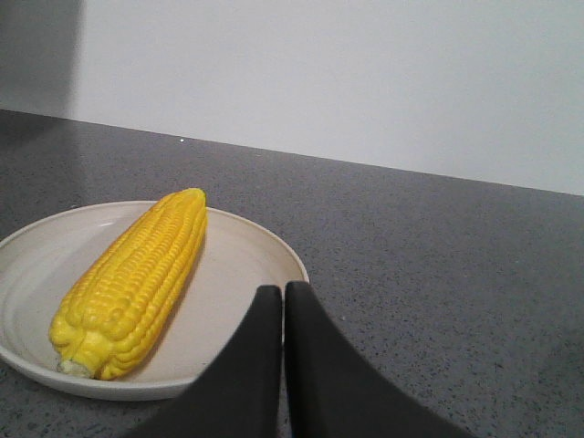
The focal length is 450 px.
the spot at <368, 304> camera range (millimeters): 332
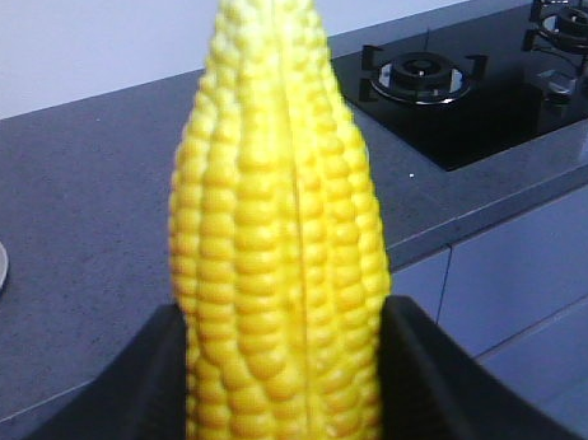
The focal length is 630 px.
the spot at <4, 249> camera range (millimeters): 751
